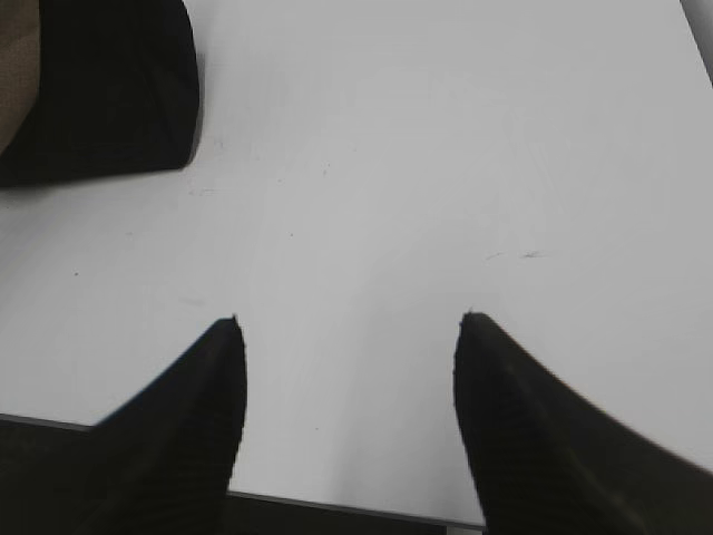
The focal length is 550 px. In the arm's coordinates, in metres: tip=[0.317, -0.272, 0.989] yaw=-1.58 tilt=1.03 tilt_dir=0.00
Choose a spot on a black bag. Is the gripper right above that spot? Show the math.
Black bag: at (113, 90)
Spot straight below the gripper: (354, 517)
Offset right in the image: about -0.163 m
Offset up in the image: about 0.263 m
Image right, in the arm's axes = (cos(yaw), sin(yaw)) = (cos(-1.58), sin(-1.58)) = (-0.009, -1.000)
Image up, in the arm's axes = (-sin(yaw), cos(yaw)) = (1.000, -0.009)
Move = offset right * image right + offset up * image up = -0.163 * (-0.009, -1.000) + 0.263 * (1.000, -0.009) = (0.264, 0.161) m
New position = tip + move = (0.317, -0.272) + (0.264, 0.161) = (0.581, -0.111) m
Distance to move = sqrt(0.264^2 + 0.161^2) = 0.309 m
Lined up (within 0.02 m)? 0.309 >= 0.02, so no
